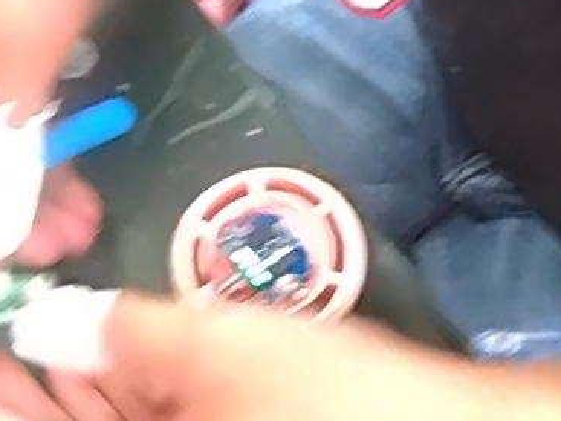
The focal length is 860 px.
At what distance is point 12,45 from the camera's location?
0.814 ft

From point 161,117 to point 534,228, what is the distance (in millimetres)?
213

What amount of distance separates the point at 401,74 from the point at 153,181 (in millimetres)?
185

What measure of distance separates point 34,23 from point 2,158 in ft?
0.151

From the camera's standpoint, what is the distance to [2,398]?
10.56 inches

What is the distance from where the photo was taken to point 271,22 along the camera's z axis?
45.2cm

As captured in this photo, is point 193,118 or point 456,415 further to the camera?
point 193,118

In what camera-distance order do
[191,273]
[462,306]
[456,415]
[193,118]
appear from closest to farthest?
1. [456,415]
2. [191,273]
3. [193,118]
4. [462,306]

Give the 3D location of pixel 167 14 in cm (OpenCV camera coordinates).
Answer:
(-4.5, -7.8, 34.0)

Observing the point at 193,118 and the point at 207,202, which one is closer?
the point at 207,202

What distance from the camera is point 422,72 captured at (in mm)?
457

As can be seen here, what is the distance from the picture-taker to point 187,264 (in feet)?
0.867

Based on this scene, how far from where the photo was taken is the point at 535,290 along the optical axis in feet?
1.435

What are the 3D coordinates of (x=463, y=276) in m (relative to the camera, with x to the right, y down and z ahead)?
(0.095, 0.034, 0.451)

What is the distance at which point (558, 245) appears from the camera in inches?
17.10

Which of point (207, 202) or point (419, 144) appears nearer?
point (207, 202)

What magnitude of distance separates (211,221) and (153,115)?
0.260 ft

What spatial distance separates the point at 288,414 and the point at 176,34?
18.1 centimetres

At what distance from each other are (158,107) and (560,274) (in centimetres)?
22.3

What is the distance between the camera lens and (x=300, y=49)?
17.73 inches

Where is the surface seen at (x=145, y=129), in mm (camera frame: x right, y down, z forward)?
(-52, -31, 329)

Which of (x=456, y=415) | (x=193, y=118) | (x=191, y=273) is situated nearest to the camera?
(x=456, y=415)

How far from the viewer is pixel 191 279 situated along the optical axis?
262 millimetres
